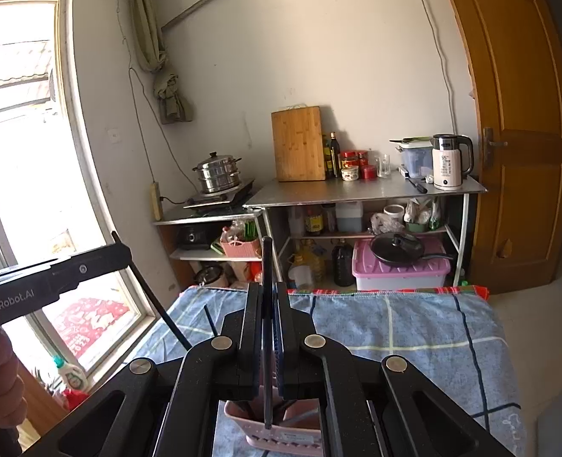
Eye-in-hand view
quick check: point (342, 35) or point (489, 195) closer to cam?
A) point (489, 195) B) point (342, 35)
A) point (489, 195)
Estimate the camera's range to point (292, 245).
A) 2.61 meters B) 1.68 meters C) 4.06 meters
B) 1.68 meters
Distance from point (56, 190) to point (79, 300)?
A) 0.73 meters B) 1.32 meters
B) 1.32 meters
How far into the scene is point (79, 300), counting from the camera?
A) 3.13 meters B) 1.96 meters C) 0.77 meters D) 1.23 meters
B) 1.96 meters
Measure point (425, 252) to point (489, 195), straight line.
A) 0.27 meters B) 0.47 meters
B) 0.47 meters
